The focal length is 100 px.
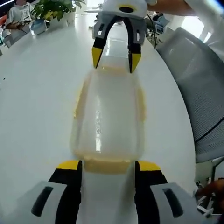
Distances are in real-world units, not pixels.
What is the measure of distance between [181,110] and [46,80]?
12.69 inches

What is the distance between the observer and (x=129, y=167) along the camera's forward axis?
0.13 meters

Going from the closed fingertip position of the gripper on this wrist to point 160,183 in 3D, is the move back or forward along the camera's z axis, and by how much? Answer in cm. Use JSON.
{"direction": "back", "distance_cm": 6.9}

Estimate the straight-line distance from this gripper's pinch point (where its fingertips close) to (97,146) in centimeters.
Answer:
2.0

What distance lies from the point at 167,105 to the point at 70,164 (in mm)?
207

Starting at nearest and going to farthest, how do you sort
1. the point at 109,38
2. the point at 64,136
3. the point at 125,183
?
the point at 125,183 → the point at 64,136 → the point at 109,38

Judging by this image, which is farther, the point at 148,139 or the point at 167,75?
the point at 167,75

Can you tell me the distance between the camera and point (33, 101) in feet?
0.51

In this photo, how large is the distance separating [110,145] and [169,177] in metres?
0.12

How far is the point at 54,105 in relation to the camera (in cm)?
15.7

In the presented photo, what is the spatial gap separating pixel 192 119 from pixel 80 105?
270 mm

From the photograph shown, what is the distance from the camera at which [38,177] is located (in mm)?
96

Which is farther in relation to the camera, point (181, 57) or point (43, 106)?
point (181, 57)

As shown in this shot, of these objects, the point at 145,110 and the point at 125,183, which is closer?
the point at 125,183

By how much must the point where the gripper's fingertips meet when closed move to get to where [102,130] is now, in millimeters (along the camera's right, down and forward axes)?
(-8, -27, 25)

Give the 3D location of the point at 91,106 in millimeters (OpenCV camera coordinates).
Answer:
(-35, -9, 164)

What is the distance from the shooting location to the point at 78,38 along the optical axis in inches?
11.78

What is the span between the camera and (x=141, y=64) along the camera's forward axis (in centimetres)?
24.6

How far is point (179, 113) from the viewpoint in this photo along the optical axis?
0.18m

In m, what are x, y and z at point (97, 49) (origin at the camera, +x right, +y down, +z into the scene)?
(-0.028, -0.122, 0.163)

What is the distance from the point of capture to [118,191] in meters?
0.11

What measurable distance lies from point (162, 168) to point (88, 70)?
245 millimetres

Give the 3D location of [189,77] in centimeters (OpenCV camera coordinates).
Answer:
(24.3, -11.0, 22.5)

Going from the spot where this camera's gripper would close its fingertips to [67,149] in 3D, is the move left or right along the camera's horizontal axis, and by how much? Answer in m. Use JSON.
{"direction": "left", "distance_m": 0.059}

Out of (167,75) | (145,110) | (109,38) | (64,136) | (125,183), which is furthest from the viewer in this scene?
(109,38)

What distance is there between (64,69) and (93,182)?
24.0cm

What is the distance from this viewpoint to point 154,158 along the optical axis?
135 millimetres
